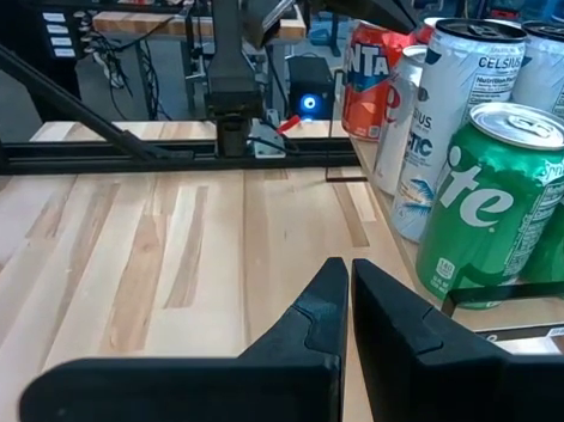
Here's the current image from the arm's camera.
the green can located at (507, 172) width, estimated (millimeters) ... 59
the green can located at (507, 172) maximum length (millimeters) ... 110
the black lid located at (480, 30)-the green can located at (507, 172) closer to camera ... green can
the black lid located at (480, 30) distance from the green can located at (507, 172) (millimeters) ... 97
distance from the tall silver can located at (406, 75) to the tall white can located at (474, 53) (millimeters) ... 78
larger camera distance the tall silver can located at (406, 75) or the tall white can located at (474, 53) ... tall silver can
